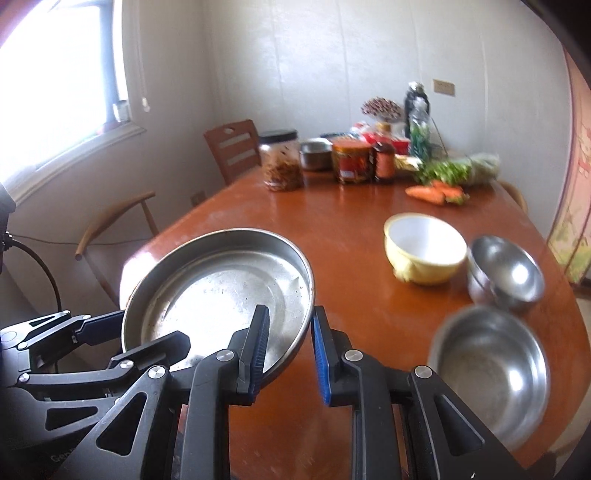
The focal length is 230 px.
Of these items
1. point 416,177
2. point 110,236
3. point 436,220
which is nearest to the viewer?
point 436,220

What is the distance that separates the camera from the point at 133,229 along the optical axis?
913mm

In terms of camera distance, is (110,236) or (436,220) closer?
(436,220)

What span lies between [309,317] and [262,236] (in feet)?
0.263

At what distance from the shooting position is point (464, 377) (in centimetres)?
14.4

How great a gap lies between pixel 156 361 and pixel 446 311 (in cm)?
27.5

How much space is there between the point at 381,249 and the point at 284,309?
0.731 feet

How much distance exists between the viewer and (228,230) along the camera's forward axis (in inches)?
7.08

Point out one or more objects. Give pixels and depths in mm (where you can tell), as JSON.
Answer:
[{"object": "yellow bowl", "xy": [424, 247], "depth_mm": 287}, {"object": "larger steel bowl", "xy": [491, 369]}, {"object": "small steel bowl", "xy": [506, 273]}]

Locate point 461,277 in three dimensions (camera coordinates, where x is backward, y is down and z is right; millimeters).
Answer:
(-247, 35, 232)

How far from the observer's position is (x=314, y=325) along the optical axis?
10.7cm

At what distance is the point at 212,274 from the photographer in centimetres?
17.5

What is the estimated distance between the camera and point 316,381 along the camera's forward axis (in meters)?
0.178

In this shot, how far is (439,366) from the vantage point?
0.143 m

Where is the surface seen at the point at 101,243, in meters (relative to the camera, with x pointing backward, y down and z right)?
(-0.760, -0.039, -0.849)

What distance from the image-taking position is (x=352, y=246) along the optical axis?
329 mm

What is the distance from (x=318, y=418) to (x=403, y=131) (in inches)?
34.02
